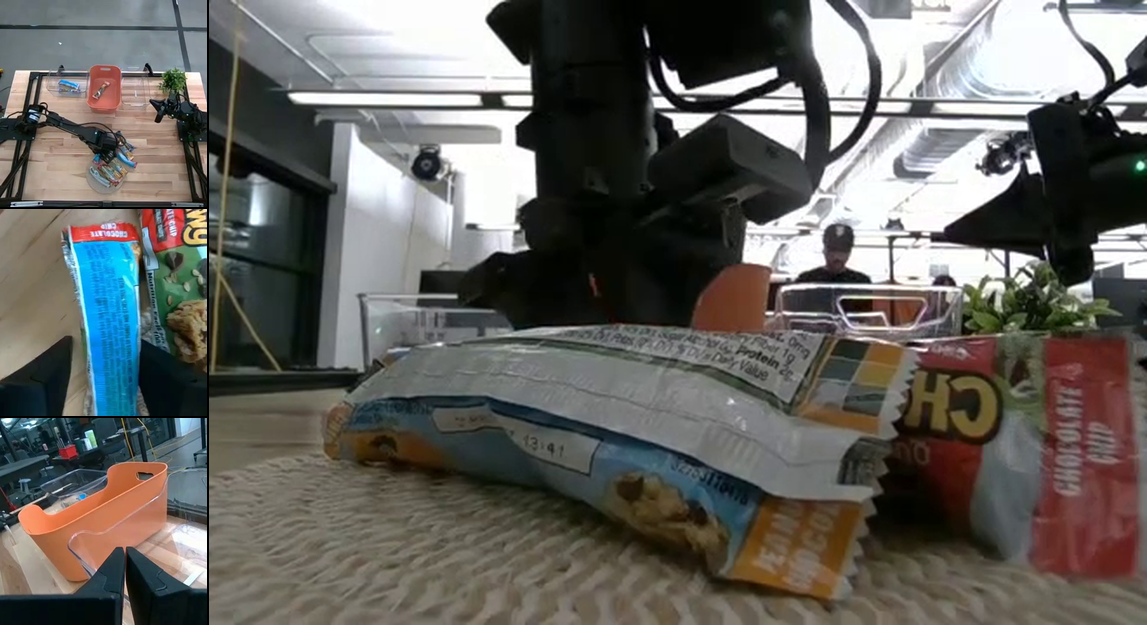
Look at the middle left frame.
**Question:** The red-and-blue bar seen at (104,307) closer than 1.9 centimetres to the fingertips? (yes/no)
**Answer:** no

